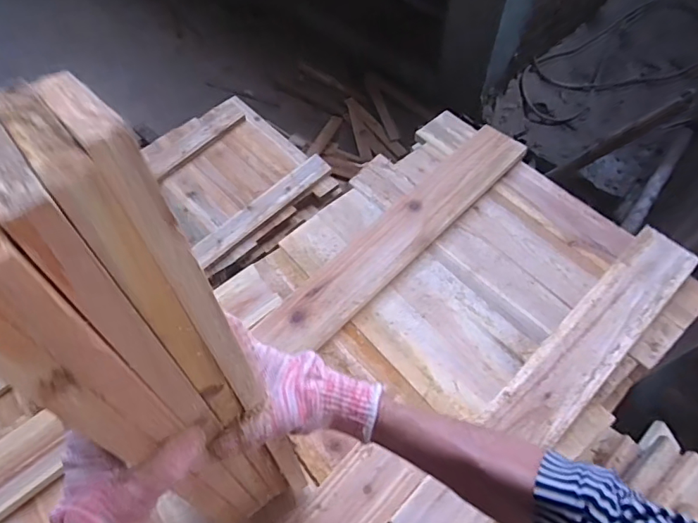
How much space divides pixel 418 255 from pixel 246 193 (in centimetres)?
74.0

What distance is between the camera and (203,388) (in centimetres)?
32.8

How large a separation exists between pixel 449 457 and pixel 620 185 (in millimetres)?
2436

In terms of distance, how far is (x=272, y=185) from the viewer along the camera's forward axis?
1.343 m

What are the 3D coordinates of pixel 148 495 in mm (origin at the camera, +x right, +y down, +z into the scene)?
(-129, 151, 309)

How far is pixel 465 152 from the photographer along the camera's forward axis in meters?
0.819

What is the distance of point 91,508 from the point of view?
1.014ft

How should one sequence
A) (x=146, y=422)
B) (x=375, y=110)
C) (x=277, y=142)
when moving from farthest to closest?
(x=375, y=110), (x=277, y=142), (x=146, y=422)

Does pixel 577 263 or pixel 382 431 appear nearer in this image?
pixel 382 431

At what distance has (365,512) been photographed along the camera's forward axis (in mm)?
548

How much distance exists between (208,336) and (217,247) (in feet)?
3.103

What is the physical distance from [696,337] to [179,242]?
125.9cm

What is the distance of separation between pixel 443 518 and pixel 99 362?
1.476 feet

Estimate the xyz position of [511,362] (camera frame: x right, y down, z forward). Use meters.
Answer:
(0.214, 0.133, 0.651)

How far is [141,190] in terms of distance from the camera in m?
0.214

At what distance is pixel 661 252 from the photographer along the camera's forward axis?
70.4 cm

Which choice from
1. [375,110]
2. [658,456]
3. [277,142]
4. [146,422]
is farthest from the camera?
[375,110]

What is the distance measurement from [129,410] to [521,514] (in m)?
0.291

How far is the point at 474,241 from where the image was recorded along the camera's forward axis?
74.9 centimetres

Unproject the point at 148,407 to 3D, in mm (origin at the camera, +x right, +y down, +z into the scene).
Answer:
(-122, 89, 291)

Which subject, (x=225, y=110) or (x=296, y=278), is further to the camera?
(x=225, y=110)

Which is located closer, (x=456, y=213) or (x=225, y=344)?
(x=225, y=344)

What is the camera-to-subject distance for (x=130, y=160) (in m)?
0.203
